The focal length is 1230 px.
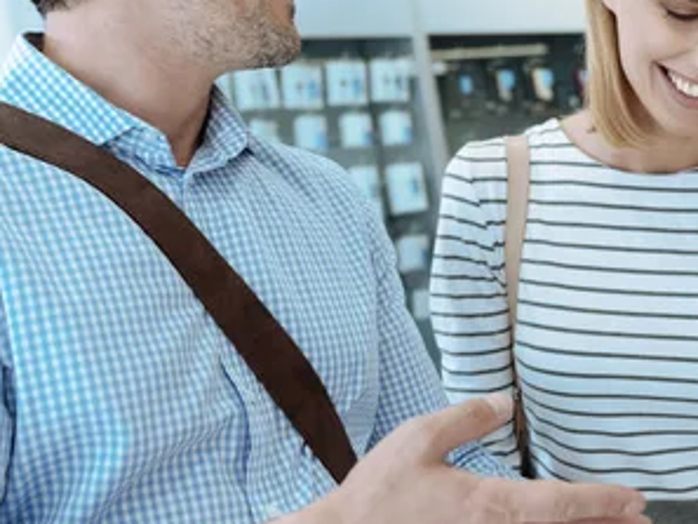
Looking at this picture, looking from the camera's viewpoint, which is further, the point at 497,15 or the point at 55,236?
the point at 497,15

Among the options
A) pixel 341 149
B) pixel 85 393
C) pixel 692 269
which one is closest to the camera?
pixel 85 393

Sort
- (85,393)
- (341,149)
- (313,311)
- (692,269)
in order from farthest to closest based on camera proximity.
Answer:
(341,149) > (692,269) > (313,311) > (85,393)

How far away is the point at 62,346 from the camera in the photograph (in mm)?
1121

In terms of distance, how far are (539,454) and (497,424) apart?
0.87m

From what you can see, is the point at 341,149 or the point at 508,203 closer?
the point at 508,203

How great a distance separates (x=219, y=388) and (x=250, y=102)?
9.74 ft

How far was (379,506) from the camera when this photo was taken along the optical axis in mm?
885

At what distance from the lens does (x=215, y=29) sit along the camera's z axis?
1337 mm

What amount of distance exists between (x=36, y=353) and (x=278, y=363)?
0.25 m

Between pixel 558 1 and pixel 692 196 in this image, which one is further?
pixel 558 1

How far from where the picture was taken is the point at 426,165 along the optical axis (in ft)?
14.3

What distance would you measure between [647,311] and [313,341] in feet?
1.84

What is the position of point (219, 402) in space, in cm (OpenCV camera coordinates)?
(-12, 14, 121)

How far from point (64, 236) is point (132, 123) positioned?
0.16 meters

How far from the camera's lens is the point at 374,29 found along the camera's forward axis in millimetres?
4257

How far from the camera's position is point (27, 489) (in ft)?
3.66

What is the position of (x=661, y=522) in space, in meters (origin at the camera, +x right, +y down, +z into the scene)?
(0.42, 0.35, 1.64)

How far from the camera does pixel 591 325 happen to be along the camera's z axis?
168 cm

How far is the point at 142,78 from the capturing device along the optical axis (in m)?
1.36

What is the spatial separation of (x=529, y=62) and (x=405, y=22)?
0.66 metres

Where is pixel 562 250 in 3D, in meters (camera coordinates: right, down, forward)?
(0.30, -0.02, 1.72)

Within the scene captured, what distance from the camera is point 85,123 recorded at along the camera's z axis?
1273 millimetres
